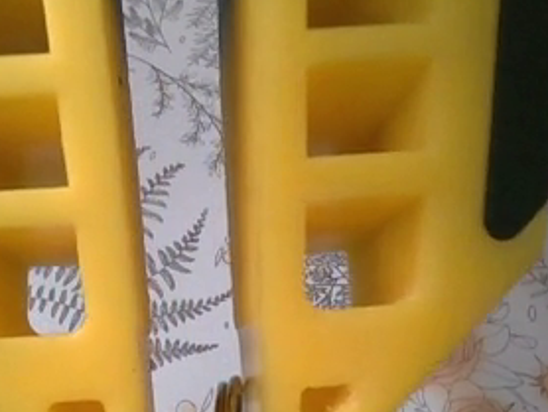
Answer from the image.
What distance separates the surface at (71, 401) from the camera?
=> around 6.8 cm
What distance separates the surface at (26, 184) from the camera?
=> around 8.3 cm
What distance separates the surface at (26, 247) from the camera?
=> around 7.1 cm
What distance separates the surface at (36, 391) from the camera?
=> around 6.7 cm
